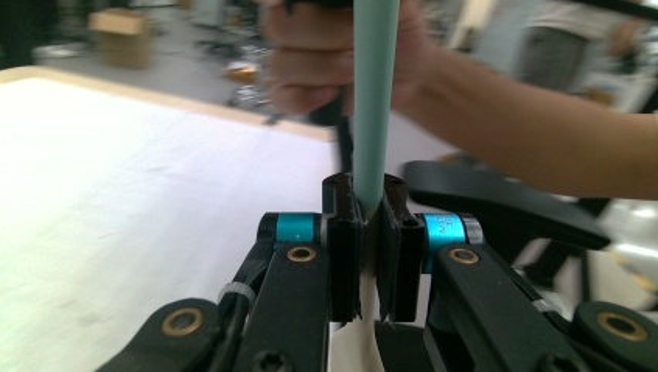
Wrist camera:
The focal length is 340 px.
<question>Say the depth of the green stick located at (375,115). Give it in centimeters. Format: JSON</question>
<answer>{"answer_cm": 7.7}</answer>
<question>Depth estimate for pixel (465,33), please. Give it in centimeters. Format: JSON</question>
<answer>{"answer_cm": 371.1}</answer>
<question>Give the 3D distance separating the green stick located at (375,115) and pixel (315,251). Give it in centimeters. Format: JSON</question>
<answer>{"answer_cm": 3.3}</answer>
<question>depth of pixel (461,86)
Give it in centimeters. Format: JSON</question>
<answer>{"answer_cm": 24.4}</answer>
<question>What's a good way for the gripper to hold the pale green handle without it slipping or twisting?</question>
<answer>Squeeze it firmly and keep it upright</answer>
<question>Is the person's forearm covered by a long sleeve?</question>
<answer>No, the forearm is bare.</answer>
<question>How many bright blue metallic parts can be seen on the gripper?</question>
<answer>Two</answer>
